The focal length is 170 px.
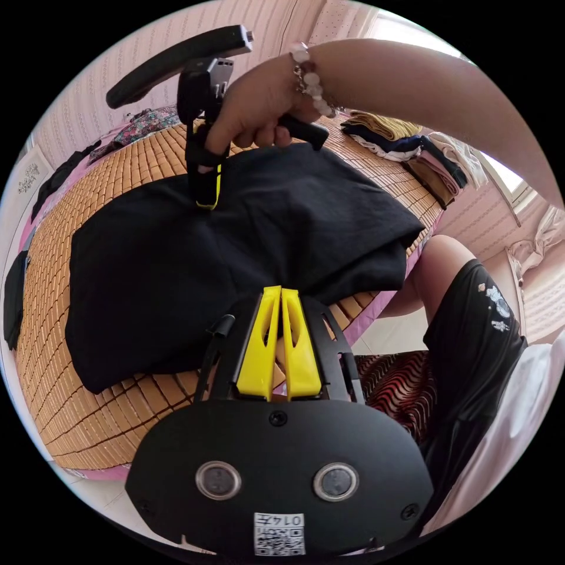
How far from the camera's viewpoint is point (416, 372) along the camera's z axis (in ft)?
0.833

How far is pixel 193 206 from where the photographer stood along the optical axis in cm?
18.2

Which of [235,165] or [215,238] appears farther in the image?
[235,165]

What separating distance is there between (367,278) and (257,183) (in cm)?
19.7

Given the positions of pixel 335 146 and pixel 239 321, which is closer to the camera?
pixel 239 321

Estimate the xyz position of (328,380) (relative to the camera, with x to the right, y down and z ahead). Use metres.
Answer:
(0.019, 0.039, 0.062)

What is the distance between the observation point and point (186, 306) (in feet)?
0.454

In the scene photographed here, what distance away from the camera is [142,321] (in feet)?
0.399

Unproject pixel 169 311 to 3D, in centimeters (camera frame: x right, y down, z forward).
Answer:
(-10.8, 2.2, 13.3)

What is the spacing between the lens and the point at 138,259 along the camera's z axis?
14.3cm

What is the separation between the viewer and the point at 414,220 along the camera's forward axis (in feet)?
0.706

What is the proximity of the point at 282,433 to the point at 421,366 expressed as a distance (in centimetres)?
38.1

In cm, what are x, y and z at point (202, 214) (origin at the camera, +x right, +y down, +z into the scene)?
(-10.3, -9.2, 18.0)

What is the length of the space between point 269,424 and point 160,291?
0.158 metres

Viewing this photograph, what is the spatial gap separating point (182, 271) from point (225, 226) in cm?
7.2

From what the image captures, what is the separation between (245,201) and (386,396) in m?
0.432

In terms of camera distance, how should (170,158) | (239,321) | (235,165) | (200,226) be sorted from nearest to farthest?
(239,321), (200,226), (235,165), (170,158)

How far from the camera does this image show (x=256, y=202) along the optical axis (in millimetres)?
191

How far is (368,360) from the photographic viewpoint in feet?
1.483

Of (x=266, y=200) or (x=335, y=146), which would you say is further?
(x=335, y=146)

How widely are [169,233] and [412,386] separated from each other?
47.4 cm

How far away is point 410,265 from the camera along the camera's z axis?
11.38 inches

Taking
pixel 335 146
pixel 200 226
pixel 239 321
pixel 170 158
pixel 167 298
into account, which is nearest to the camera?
pixel 239 321
